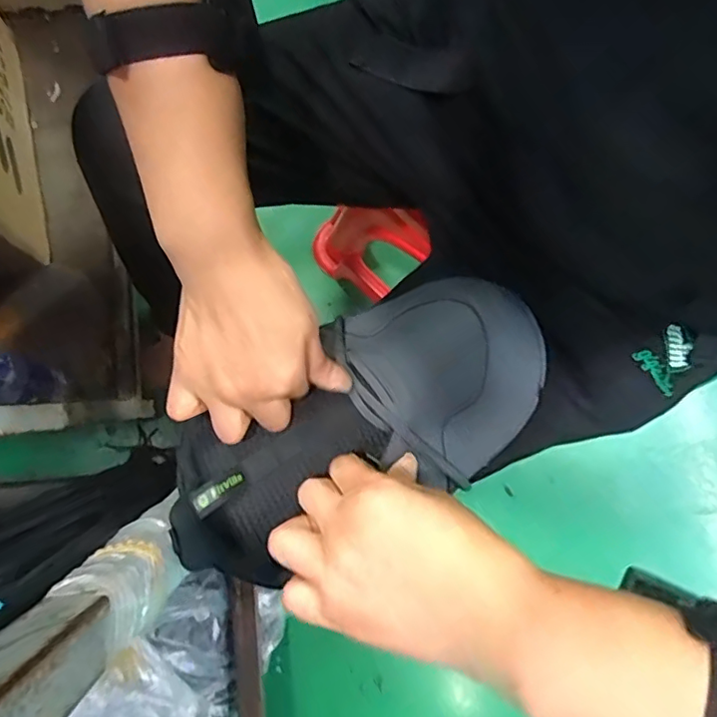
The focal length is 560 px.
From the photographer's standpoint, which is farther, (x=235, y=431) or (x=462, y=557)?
(x=235, y=431)

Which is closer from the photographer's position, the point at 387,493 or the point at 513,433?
the point at 387,493

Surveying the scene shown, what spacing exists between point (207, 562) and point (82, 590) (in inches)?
4.70

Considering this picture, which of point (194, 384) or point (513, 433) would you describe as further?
point (513, 433)

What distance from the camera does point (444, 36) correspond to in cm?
39.5

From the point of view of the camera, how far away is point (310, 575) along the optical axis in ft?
0.986

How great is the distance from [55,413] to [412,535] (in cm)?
35.3

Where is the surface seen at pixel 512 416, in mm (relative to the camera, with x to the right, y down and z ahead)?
(97, 34, 384)

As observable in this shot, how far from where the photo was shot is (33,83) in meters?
0.704

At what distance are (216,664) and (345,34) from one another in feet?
2.351

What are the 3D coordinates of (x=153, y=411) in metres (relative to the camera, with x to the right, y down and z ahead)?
(-0.293, 0.072, 0.791)

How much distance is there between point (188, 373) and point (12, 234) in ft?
1.445

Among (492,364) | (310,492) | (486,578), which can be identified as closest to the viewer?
(486,578)

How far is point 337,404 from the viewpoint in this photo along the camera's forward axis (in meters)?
0.373

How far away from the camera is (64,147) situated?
73.9 cm

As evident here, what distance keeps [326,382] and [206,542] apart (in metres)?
0.134

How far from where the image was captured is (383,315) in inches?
16.55

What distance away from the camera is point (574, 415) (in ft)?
1.343

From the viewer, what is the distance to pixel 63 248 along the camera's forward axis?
73.8 centimetres

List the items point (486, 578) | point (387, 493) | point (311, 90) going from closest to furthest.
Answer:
point (486, 578) → point (387, 493) → point (311, 90)

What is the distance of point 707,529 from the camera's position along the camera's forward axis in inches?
34.73

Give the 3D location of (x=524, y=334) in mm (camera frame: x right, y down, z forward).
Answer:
(102, -17, 366)

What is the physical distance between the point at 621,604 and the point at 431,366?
16.1 centimetres
